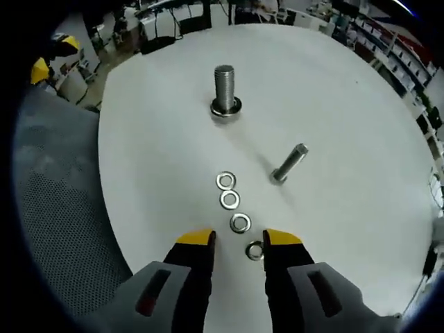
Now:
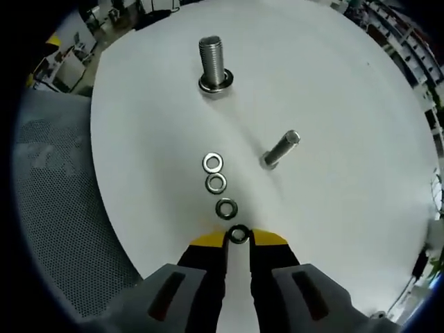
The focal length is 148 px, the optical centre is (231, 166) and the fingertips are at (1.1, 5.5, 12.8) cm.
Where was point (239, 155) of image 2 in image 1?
[250, 173]
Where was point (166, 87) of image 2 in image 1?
[178, 110]
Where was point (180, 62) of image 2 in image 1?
[190, 88]
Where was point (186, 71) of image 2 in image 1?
[197, 96]
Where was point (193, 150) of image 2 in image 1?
[206, 169]
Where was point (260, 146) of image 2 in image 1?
[269, 163]
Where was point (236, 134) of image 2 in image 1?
[246, 154]
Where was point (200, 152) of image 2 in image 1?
[213, 171]
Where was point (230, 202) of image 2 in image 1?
[243, 217]
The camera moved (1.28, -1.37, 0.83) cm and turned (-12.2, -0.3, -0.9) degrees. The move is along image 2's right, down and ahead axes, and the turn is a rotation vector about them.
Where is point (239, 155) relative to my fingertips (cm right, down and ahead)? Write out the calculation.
In image 1: (250, 173)
Lens distortion: small
Corrected for the turn = (250, 173) rotated by (12.2, 0.3, 0.9) degrees = (251, 142)
Disparity in y = 142 − 155 = -13 px
Pixels from centre = 142 − 166 = -24 px
Depth = (focal length × move down − pixels from centre × move ahead) ÷ disparity = (148 × (-1.37) − (-24) × 0.83) ÷ (-13) = (-202.76 − (-19.92)) ÷ (-13) = -182.84 ÷ (-13) = 14.1 cm
Right of the camera = (x − centre x) × depth ÷ focal length = (239 − 231) × 14.1 ÷ 148 = 0.8 cm
Down from the camera = (y − centre y) × depth ÷ focal length = (155 − 166) × 14.1 ÷ 148 = -1.0 cm
From the fingertips = (right, down, depth) − fingertips = (0.8, -1.0, 14.1) − (1.1, 5.5, 12.8) = (-0.3, -6.5, 1.3) cm
Is that point where the fingertips would close? no
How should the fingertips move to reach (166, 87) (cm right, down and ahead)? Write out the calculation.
In image 1: (178, 110)
Lens distortion: too large to triangulate
Depth by eye ≈ 15.4 cm
Right of the camera ≈ -8.2 cm
Down from the camera ≈ -10.1 cm
From the fingertips = (right, down, depth) − fingertips = (-8.2, -10.1, 15.4) − (1.1, 5.5, 12.8) = (-9.3, -15.6, 2.6) cm
Is that point where the fingertips would close? no
